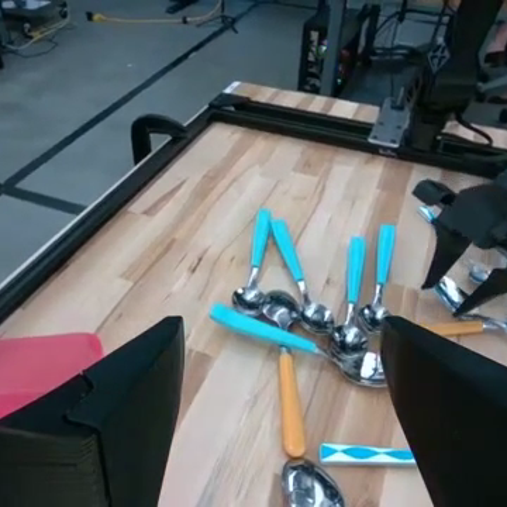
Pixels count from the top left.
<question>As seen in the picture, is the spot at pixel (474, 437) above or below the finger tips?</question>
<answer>Below.</answer>
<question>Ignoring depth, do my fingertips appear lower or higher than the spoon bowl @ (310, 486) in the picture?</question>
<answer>Higher.</answer>
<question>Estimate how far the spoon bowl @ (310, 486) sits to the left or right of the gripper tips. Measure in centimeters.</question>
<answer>4.3 to the right</answer>
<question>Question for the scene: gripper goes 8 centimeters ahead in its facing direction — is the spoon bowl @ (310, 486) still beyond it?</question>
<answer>Yes.</answer>
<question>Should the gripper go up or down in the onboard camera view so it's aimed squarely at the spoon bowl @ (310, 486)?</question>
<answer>down</answer>
